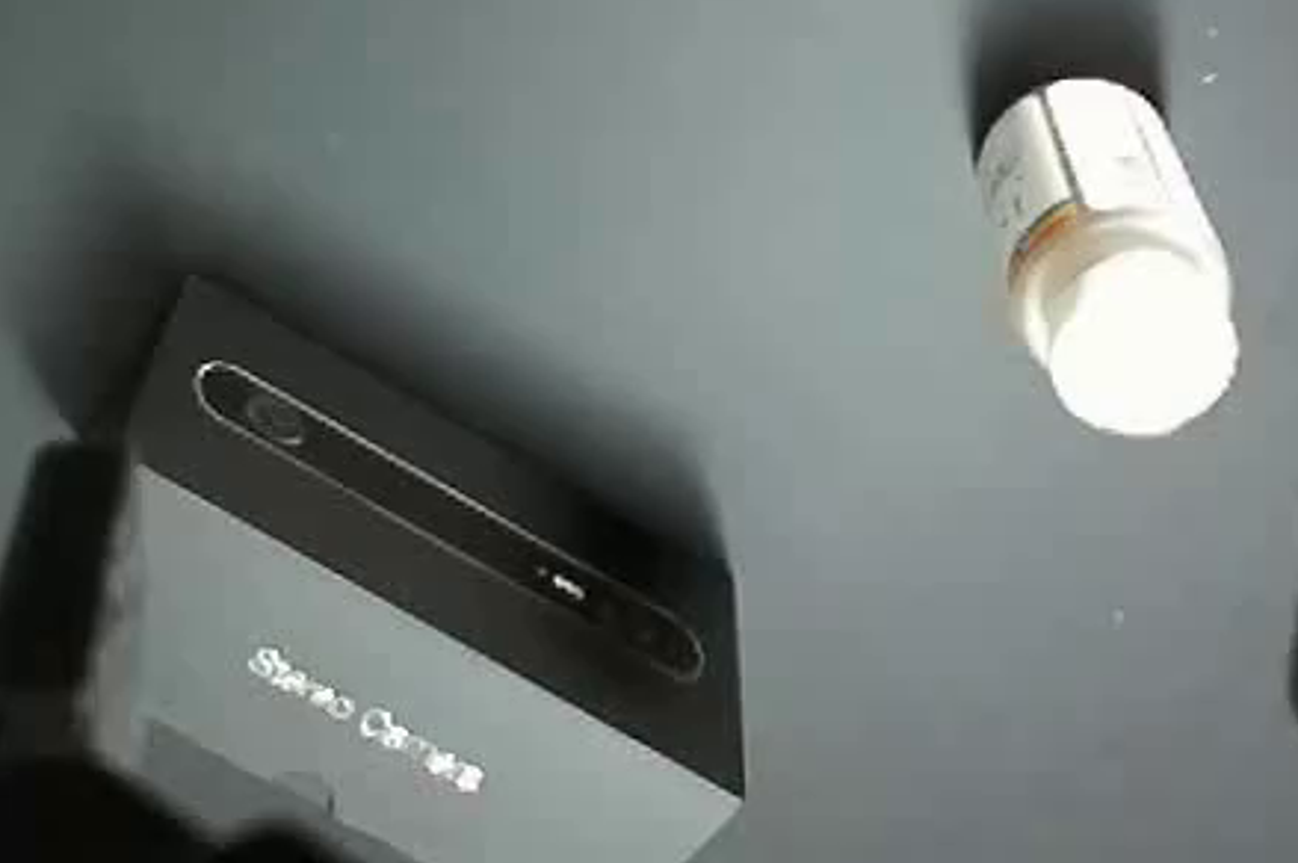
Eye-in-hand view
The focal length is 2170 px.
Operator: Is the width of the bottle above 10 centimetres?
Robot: nope
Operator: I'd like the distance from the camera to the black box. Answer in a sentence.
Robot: It's about 59 centimetres away.
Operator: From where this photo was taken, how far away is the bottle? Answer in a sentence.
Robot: The bottle sits about 52 centimetres away.
